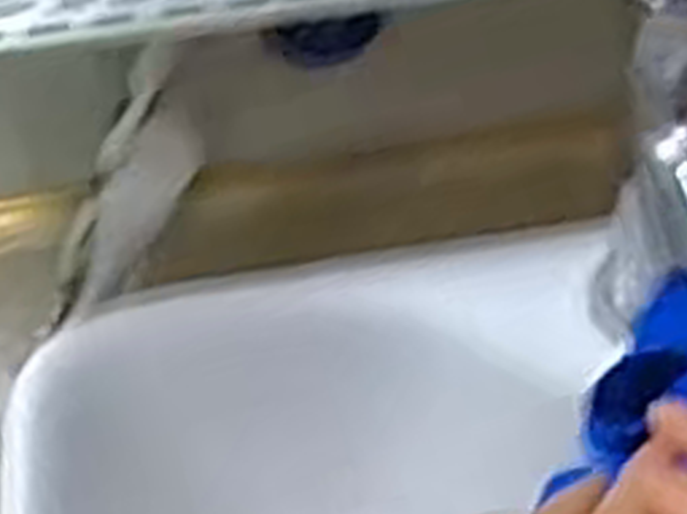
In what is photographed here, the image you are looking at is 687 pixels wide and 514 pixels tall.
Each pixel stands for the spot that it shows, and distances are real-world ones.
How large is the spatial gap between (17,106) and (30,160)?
3.3 centimetres

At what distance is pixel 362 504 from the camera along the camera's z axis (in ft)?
2.024

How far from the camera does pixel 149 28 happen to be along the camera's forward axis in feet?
1.613

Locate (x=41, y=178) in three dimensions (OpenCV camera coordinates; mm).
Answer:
(-156, -41, 817)

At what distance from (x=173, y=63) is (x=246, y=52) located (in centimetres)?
4.2

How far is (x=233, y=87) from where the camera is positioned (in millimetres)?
659

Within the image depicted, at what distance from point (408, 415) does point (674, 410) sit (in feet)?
0.734

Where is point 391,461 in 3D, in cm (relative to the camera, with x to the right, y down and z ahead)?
(1.9, 8.1, 61.8)

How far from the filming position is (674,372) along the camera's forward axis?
0.406 metres

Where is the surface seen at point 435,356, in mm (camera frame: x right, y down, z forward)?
(36, 39, 607)

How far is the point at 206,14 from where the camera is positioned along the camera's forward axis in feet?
1.615

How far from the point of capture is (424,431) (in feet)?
2.025

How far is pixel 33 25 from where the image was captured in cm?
49.1

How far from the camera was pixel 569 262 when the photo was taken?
1.928ft

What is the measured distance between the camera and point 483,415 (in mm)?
619
